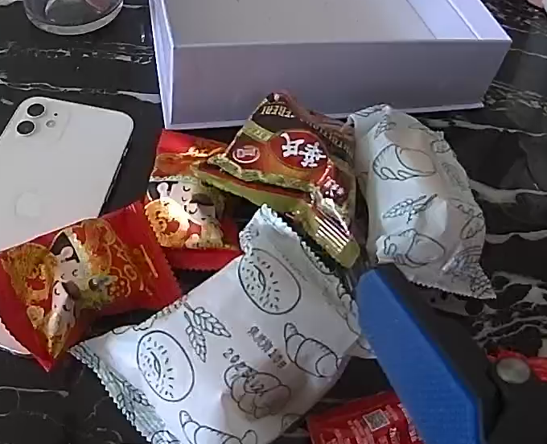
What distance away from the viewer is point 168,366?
0.172 m

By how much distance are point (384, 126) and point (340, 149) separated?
2.6 centimetres

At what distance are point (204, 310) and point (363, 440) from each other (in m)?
0.091

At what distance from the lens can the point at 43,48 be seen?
0.287 metres

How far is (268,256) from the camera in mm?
188

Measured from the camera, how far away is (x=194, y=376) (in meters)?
0.169

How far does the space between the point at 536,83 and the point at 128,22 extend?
1.085ft

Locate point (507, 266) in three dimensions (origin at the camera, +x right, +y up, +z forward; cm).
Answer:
(13.5, -3.1, 26.2)

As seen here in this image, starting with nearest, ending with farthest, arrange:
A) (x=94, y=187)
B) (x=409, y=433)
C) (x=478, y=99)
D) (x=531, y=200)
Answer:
(x=409, y=433) < (x=94, y=187) < (x=531, y=200) < (x=478, y=99)

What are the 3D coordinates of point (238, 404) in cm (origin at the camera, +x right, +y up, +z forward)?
(-0.9, -6.6, 17.0)

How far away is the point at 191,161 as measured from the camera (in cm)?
23.0

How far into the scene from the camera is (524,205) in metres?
0.288

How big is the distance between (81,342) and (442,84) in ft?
0.830

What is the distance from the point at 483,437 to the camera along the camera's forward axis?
70 mm

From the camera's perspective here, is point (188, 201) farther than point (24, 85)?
No

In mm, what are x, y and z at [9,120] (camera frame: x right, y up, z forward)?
(-152, 56, 252)

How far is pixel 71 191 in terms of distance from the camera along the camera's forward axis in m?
0.229

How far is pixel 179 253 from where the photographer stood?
21.8cm

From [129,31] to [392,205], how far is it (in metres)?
0.218

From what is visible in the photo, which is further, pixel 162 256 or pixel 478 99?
pixel 478 99

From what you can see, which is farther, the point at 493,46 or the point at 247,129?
the point at 493,46

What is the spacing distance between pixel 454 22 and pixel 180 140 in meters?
0.230

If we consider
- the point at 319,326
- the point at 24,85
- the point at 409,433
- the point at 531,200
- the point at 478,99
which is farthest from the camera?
the point at 478,99
